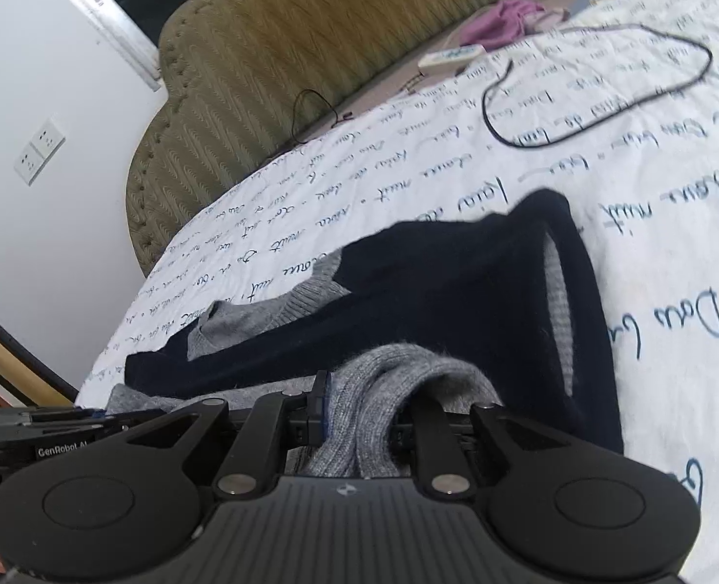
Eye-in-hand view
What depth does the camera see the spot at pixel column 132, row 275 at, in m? approximately 0.899 m
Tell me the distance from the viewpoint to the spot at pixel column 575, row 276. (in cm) approximately 13.6 cm
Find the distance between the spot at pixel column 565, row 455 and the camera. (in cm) approximately 5.9 cm
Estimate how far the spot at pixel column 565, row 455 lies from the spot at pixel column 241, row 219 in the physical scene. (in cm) approximately 56.0 cm
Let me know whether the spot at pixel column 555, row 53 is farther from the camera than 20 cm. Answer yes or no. yes
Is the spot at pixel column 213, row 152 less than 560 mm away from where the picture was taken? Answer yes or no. no
